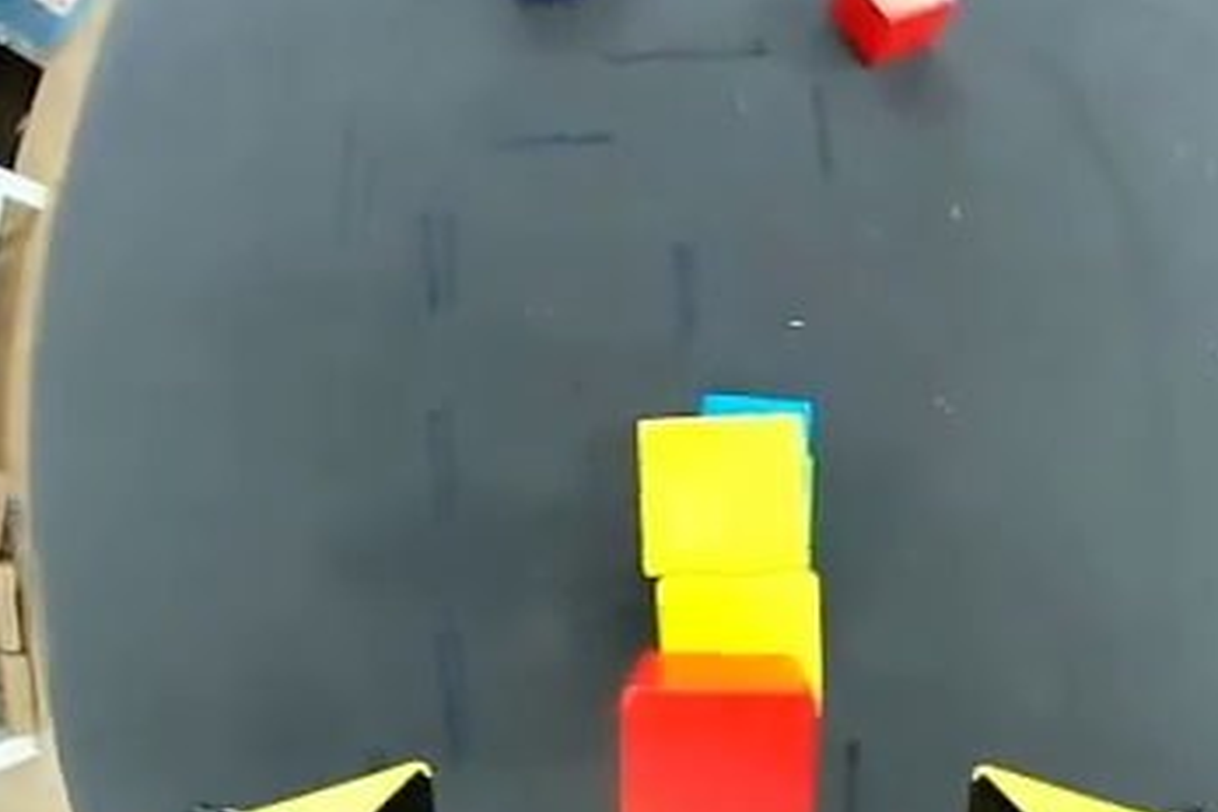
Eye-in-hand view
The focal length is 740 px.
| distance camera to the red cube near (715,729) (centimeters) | 11 |
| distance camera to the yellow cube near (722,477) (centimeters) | 14 |
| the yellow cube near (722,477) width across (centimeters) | 3 |
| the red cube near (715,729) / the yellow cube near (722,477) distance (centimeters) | 5 |
